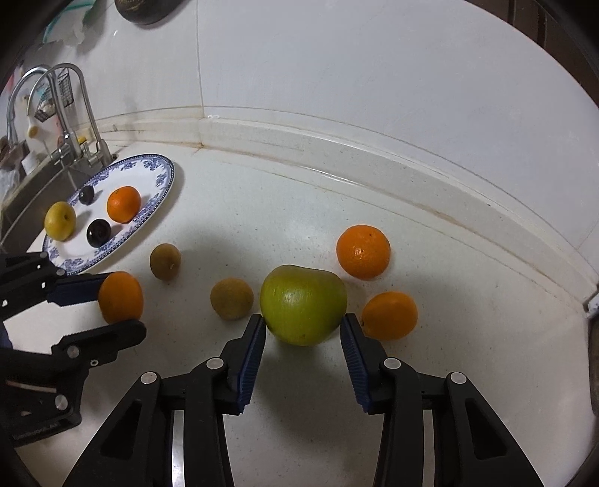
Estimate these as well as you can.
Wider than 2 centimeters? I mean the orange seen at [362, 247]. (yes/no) Yes
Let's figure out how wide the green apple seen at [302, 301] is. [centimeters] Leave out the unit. 4.6
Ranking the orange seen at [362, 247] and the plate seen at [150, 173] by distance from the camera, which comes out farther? plate
